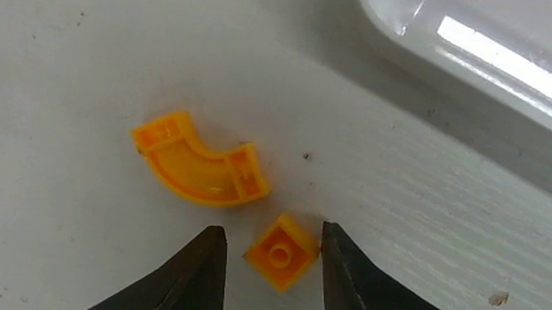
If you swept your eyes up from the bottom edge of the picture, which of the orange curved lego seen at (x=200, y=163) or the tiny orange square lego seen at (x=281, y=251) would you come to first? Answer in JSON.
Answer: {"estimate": "the tiny orange square lego"}
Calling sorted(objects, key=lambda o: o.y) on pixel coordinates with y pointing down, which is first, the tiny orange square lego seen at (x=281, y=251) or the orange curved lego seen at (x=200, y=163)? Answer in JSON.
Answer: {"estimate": "the orange curved lego"}
